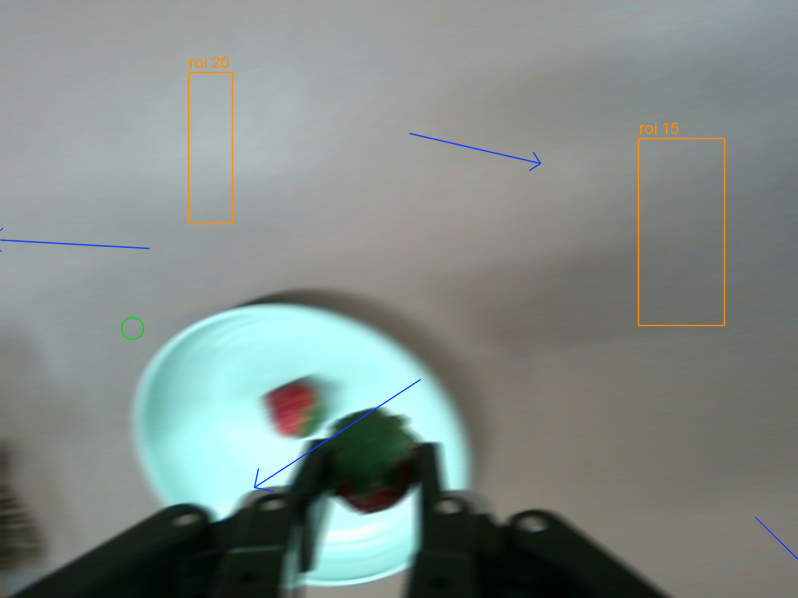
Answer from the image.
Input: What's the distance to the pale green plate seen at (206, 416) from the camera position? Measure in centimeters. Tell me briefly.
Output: Estimated at 31.0cm.
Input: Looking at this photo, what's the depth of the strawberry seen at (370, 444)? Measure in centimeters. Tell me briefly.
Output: Roughly 14.5cm.
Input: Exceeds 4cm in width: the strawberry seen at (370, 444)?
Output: nope
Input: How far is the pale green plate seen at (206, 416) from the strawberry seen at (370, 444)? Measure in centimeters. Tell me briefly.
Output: About 20.5cm.
